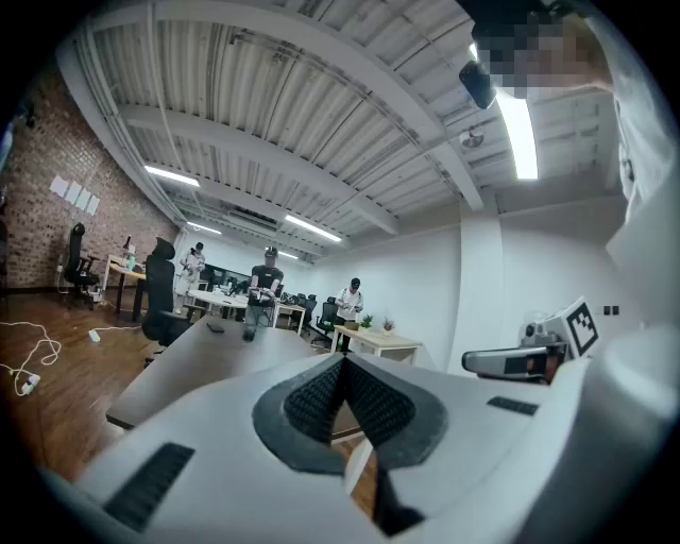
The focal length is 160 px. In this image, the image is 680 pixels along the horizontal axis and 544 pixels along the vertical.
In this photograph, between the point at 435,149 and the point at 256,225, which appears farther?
the point at 256,225

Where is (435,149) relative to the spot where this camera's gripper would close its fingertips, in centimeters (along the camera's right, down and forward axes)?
(86.0, -120.2, 103.5)

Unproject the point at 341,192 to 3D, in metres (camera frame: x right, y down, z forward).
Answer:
(0.003, -1.274, 2.395)

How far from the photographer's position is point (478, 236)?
1689mm

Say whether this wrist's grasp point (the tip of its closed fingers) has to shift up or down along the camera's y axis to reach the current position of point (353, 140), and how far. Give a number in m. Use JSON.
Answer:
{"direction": "up", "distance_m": 1.697}

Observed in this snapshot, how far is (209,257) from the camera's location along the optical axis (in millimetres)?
4668

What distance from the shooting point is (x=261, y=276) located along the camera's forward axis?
1.85 metres

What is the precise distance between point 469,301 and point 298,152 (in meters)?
3.05

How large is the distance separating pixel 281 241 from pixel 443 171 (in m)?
4.78

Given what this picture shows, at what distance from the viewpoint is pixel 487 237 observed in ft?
5.23

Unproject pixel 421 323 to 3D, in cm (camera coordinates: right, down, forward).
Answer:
(124.7, 79.5, 229.8)

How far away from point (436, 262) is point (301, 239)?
169.97 inches

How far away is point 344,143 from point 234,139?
1487 mm

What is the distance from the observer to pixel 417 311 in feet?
7.93

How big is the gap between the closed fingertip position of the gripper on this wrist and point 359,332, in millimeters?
2360

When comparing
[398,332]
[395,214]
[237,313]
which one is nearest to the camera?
[398,332]

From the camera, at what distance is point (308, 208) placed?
3465mm

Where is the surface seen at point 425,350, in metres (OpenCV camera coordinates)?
(1.256, 1.158, 2.107)

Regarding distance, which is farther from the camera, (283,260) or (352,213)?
(283,260)

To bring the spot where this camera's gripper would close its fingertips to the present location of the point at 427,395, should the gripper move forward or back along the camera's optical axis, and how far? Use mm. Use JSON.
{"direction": "back", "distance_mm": 53}

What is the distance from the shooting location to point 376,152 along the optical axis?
5.795 ft

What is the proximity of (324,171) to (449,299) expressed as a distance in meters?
2.66

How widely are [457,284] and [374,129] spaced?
89.36 inches

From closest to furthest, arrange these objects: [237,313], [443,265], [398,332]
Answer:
[443,265]
[398,332]
[237,313]

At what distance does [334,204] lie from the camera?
3.10m

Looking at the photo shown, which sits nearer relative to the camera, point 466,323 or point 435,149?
point 435,149

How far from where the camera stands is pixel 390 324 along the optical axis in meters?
2.44
